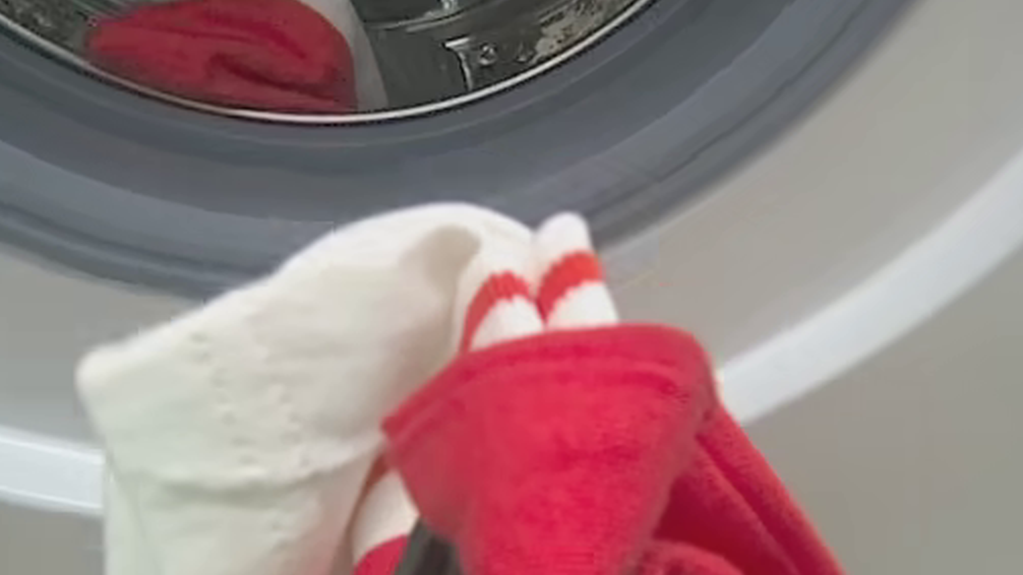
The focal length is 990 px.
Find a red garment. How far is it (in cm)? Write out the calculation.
Position in the image: (226, 45)
Endpoints: (91, 32), (352, 57)
Size in the image = sqrt((352 - 91)**2 + (57 - 32)**2) = 262 px
True size ~ 7.6 cm
Distance from the camera = focal length * true size / size in the image = 990 * 7.6 / 262 = 28.7 cm
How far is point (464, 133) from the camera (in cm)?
27.1
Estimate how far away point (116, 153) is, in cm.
24.7
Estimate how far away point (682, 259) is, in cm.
27.7
